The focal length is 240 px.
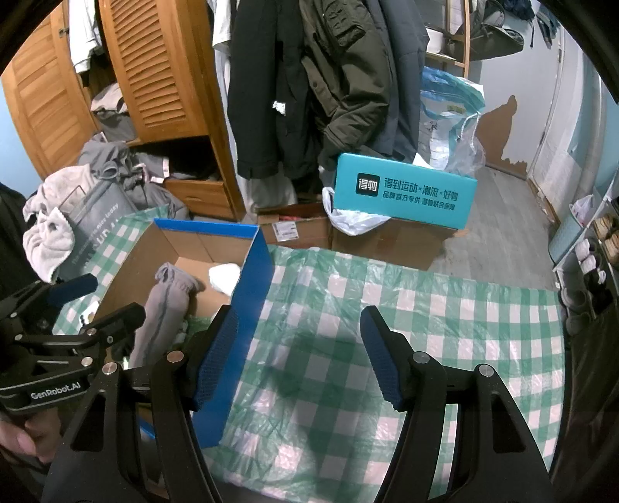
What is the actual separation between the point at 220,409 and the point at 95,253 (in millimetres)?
578

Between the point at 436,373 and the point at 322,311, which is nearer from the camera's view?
the point at 436,373

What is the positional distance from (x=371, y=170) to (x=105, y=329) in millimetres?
528

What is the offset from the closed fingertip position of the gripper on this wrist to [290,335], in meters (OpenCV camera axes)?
(-0.014, 0.085, 0.198)

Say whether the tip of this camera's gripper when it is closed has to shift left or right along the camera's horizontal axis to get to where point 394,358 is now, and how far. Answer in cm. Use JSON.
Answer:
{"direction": "right", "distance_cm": 3.3}

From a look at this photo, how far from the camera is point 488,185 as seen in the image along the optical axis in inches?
43.14

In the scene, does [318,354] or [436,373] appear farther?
[318,354]

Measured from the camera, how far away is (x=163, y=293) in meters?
0.333

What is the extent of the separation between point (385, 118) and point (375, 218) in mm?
236

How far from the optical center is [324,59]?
0.450 m

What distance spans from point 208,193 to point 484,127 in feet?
5.482

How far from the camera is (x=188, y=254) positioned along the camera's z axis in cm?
43.9

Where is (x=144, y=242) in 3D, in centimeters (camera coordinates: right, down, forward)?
(-27.7, -1.5, 36.3)

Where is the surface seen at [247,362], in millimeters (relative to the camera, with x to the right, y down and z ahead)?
(-76, 162, 314)

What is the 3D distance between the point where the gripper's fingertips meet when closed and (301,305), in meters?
0.231

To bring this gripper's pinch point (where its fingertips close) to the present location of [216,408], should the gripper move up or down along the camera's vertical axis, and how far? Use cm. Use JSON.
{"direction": "down", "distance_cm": 15.5}

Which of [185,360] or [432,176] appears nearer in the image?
[185,360]

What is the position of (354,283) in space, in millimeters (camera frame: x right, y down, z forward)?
(90, 53, 382)

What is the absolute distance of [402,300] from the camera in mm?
357

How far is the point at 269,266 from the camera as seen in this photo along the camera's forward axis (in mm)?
386

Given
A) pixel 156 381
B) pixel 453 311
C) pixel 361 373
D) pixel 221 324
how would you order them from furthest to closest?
1. pixel 453 311
2. pixel 361 373
3. pixel 221 324
4. pixel 156 381

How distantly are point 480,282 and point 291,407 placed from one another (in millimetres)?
376

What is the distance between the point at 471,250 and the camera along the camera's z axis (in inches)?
32.89

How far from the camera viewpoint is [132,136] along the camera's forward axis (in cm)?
82.4

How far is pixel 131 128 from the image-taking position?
2.602ft

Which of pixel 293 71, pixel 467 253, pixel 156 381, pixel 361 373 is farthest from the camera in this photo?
pixel 467 253

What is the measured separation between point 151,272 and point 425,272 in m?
0.491
